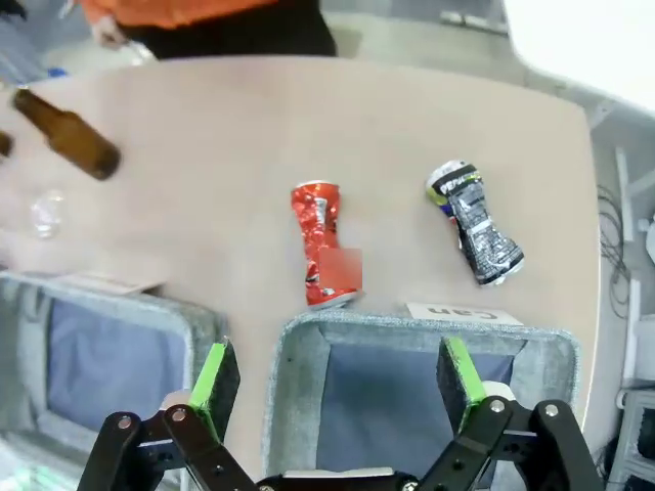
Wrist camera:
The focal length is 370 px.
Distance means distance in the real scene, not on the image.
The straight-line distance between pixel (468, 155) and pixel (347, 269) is 205 mm.
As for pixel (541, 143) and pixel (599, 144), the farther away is pixel (599, 144).
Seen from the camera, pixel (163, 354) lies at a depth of 384 mm.
